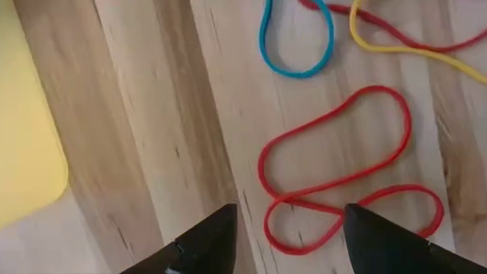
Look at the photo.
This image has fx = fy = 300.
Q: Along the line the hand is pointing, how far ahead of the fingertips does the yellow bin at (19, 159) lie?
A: 26 millimetres
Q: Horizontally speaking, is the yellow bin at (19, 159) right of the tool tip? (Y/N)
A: N
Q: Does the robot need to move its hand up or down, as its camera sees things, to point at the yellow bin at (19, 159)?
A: up
